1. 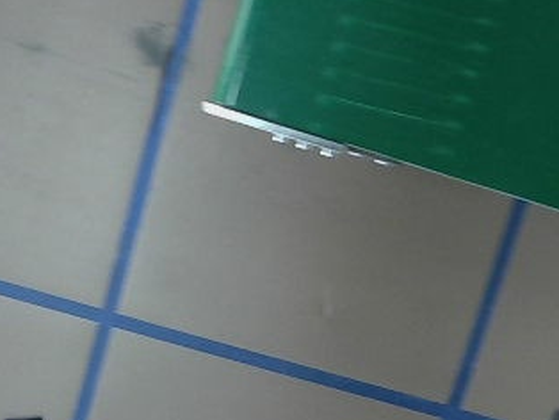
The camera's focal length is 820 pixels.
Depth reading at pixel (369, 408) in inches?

22.7 in.

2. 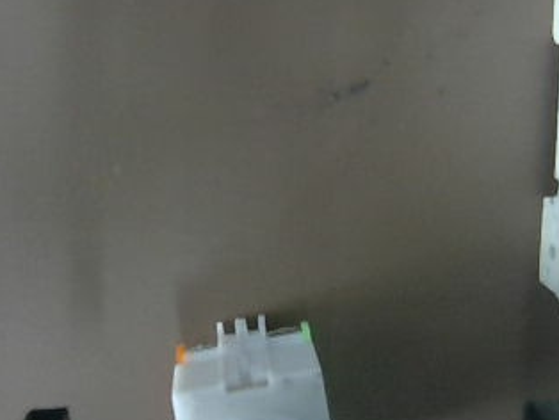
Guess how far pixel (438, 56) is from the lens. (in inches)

7.4 in.

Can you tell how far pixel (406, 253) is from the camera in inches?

7.8 in.

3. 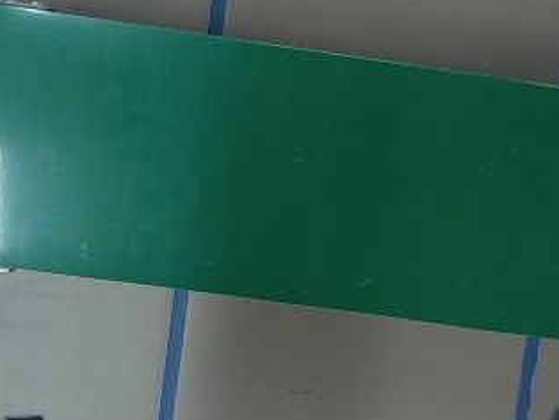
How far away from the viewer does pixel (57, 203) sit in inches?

18.4 in.

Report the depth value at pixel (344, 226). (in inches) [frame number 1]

21.6 in.

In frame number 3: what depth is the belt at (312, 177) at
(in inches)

18.8 in.

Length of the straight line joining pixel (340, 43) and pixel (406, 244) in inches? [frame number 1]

6.4 in.

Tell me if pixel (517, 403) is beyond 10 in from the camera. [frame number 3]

Yes.

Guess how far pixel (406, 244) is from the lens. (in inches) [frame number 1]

21.8 in.

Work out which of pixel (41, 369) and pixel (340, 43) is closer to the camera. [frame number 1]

Pixel (340, 43).

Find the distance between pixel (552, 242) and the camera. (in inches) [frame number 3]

19.5 in.

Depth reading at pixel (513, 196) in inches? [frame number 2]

7.7 in.

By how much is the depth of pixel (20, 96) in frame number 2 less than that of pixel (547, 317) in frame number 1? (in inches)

15.3 in.

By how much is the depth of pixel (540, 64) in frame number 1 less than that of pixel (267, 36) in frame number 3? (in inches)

3.2 in.

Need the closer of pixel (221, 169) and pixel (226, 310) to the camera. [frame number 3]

Pixel (221, 169).

